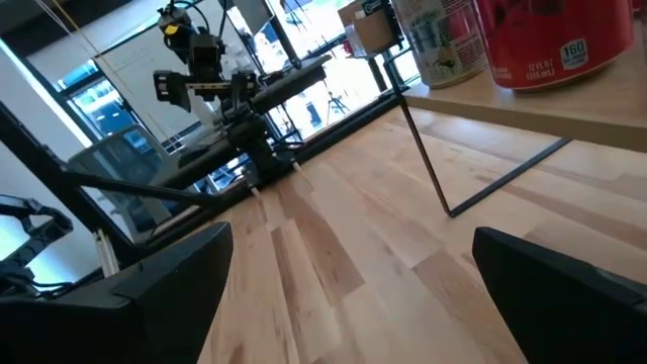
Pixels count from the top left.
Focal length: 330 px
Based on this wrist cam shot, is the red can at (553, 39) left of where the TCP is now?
no
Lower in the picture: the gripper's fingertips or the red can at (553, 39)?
the gripper's fingertips
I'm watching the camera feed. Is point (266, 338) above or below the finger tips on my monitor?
below
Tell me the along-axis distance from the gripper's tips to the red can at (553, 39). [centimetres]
8.1 centimeters
